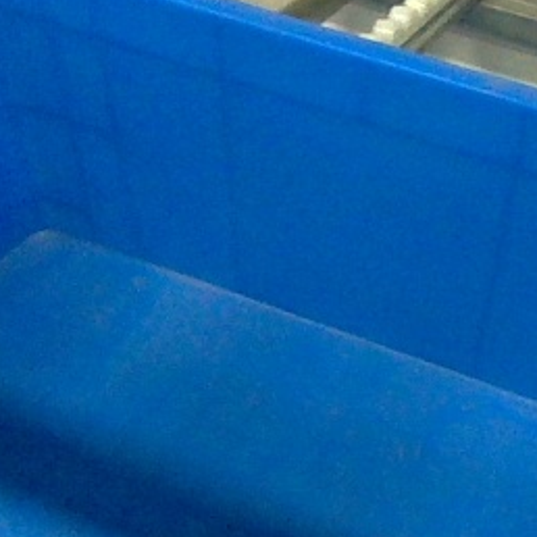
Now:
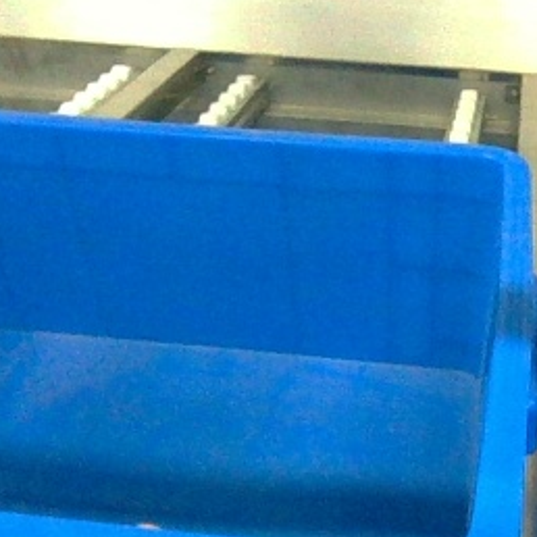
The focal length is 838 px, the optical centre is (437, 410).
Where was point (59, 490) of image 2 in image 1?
[134, 509]
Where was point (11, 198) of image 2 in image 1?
[149, 100]
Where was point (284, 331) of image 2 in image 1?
[461, 346]
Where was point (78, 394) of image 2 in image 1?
[186, 369]
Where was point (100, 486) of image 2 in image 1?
[187, 516]
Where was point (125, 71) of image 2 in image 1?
out of view
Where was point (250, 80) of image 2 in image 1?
out of view
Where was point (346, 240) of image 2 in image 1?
out of view
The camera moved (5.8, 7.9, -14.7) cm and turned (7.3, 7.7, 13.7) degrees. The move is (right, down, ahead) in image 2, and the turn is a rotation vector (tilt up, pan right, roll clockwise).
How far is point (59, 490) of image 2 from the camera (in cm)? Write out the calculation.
In image 1: (134, 509)
Lens distortion: small
Without the rotation = (134, 509) rotated by (-7.3, -7.7, -13.7) degrees = (38, 718)
Disparity in y = 718 − 490 = 228 px
Pixels from centre = 718 − 410 = 308 px
Depth = (focal length × move down − pixels from centre × move ahead) ÷ disparity = (838 × 7.9 − 308 × (-14.7)) ÷ 228 = (6620.2 − (-4527.6)) ÷ 228 = 11147.8 ÷ 228 = 48.9 cm
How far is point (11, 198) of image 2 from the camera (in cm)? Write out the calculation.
In image 1: (149, 100)
Lens distortion: small
Without the rotation = (149, 100) rotated by (-7.3, -7.7, -13.7) degrees = (-27, 292)
Disparity in y = 292 − 198 = 94 px
Pixels from centre = 292 − 410 = -118 px
Depth = (focal length × move down − pixels from centre × move ahead) ÷ disparity = (838 × 7.9 − (-118) × (-14.7)) ÷ 94 = (6620.2 − 1734.6) ÷ 94 = 4885.6 ÷ 94 = 52.0 cm
